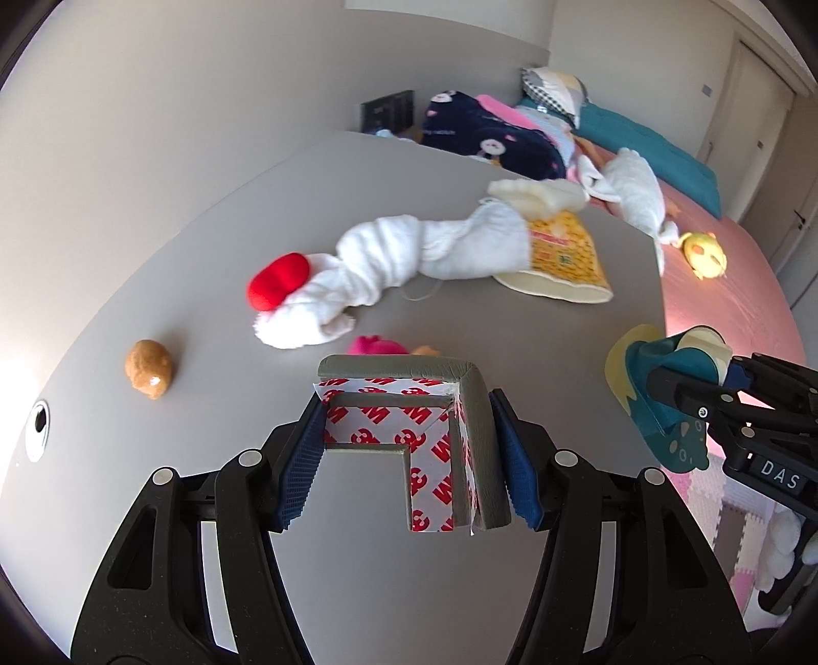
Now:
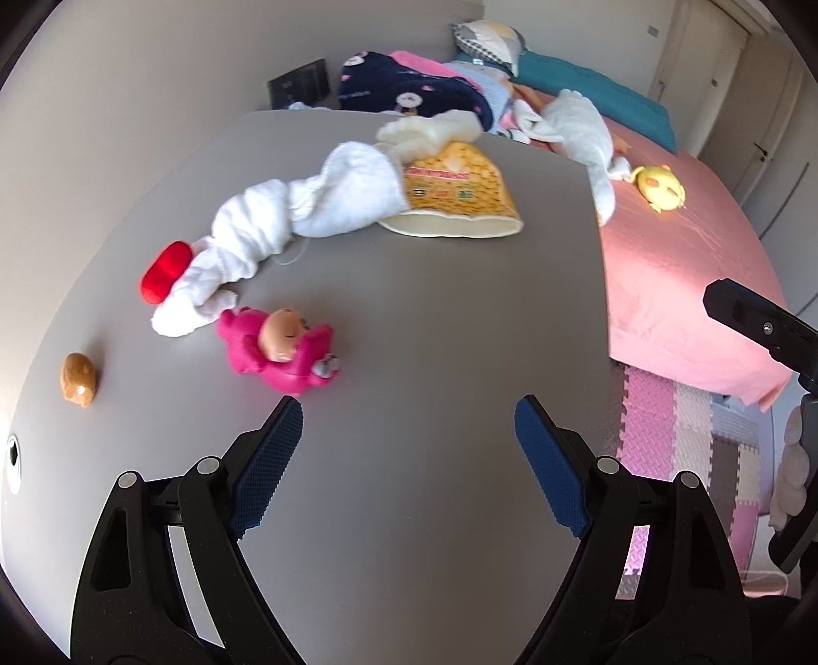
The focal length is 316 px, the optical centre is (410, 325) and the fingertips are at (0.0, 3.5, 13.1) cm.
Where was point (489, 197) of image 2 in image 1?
[584, 265]
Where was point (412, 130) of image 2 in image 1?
[531, 194]
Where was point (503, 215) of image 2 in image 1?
[598, 285]
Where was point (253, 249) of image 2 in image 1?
[381, 279]
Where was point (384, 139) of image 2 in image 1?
[496, 194]
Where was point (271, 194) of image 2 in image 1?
[409, 230]
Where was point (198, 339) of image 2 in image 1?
[304, 355]
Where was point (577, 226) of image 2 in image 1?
[648, 299]
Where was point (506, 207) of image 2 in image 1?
[599, 278]
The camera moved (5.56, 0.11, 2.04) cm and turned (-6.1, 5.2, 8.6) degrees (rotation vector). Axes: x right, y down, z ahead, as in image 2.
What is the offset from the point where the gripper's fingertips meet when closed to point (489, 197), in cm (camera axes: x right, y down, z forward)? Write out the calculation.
In image 1: (584, 265)
Lens distortion: too large to triangulate
Depth by eye ~ 21.8 cm
Right of the camera ~ 6.0 cm
Down from the camera ~ -9.6 cm
Offset = (right, down, depth) - fingertips = (6.0, -9.6, 21.8) - (0.0, 3.5, 13.1) = (6.0, -13.1, 8.7) cm
Between the fingers? no
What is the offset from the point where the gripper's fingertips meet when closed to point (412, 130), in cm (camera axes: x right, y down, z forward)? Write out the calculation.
In image 1: (531, 194)
Lens distortion: too large to triangulate
Depth by eye ~ 18.5 cm
Right of the camera ~ 0.1 cm
Down from the camera ~ -13.3 cm
Offset = (right, down, depth) - fingertips = (0.1, -13.3, 18.5) - (0.0, 3.5, 13.1) = (0.1, -16.8, 5.4) cm
Between the fingers? no
